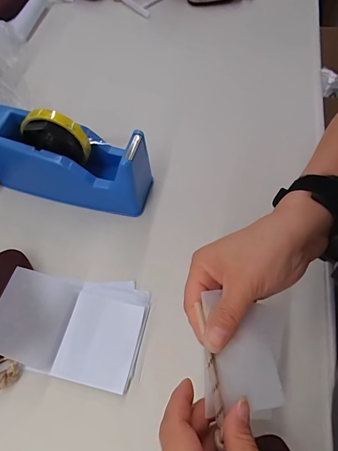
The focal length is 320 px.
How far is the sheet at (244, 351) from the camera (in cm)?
24.1
